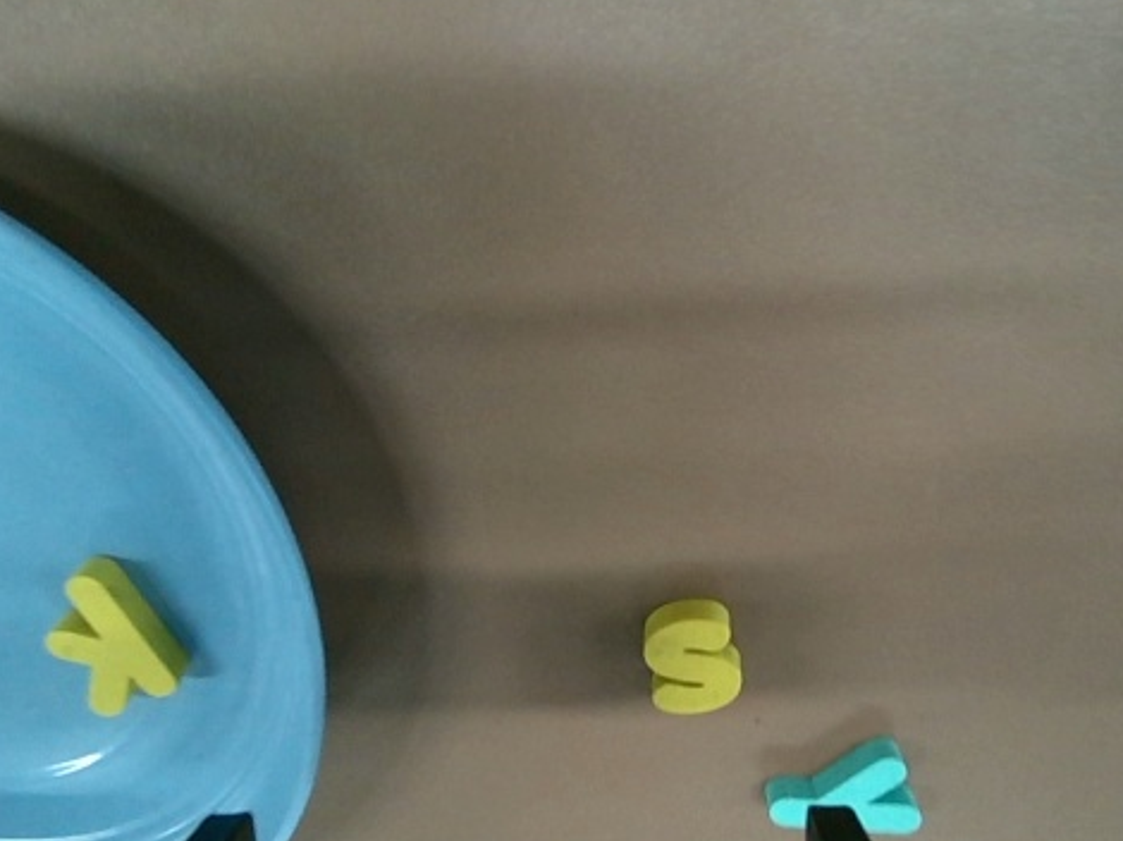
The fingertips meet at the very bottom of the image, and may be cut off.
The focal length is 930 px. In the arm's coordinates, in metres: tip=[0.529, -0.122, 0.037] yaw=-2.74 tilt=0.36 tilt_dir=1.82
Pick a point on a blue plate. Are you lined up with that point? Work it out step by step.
Blue plate: pixel (17, 431)
Spot straight below the gripper: (559, 666)
Offset right in the image ≈ -0.105 m
Offset up in the image ≈ 0.059 m
Image right, in the arm's axes = (cos(yaw), sin(yaw)) = (cos(-2.74), sin(-2.74)) = (-0.920, -0.391)
Image up, in the arm's axes = (-sin(yaw), cos(yaw)) = (0.391, -0.920)
Move = offset right × image right + offset up × image up = -0.105 × (-0.920, -0.391) + 0.059 × (0.391, -0.920) = (0.120, -0.013) m
Goal = tip + move = (0.529, -0.122) + (0.120, -0.013) = (0.649, -0.135) m
Distance to move = √(0.120² + (-0.013)²) = 0.121 m
Lined up (within 0.02 m)? 0.121 ≥ 0.02, so no
